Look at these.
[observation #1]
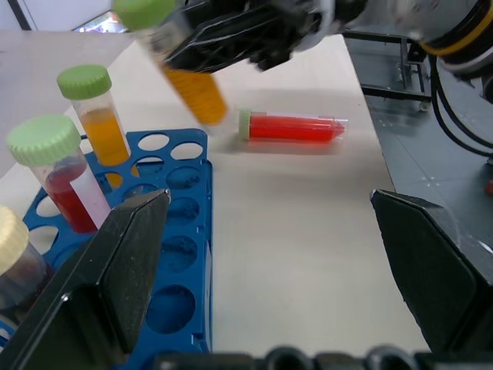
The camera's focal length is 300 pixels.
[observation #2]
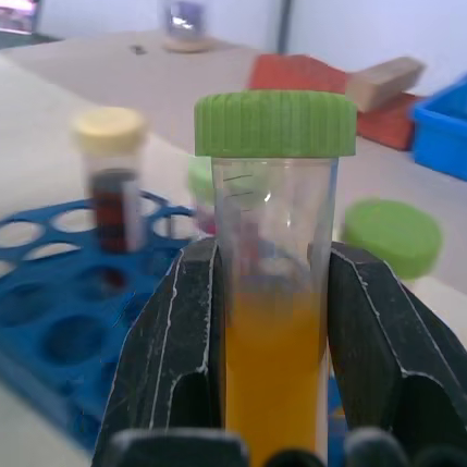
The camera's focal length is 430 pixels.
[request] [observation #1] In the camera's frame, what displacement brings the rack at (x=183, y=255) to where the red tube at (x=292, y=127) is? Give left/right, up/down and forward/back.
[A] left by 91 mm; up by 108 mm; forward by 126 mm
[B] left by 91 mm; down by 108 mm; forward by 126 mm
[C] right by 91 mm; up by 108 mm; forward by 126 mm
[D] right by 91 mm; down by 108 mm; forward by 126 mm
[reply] C
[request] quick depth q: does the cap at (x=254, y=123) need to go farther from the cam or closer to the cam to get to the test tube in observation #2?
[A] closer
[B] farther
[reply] B
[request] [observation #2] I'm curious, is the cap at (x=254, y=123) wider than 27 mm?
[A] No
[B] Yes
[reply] A
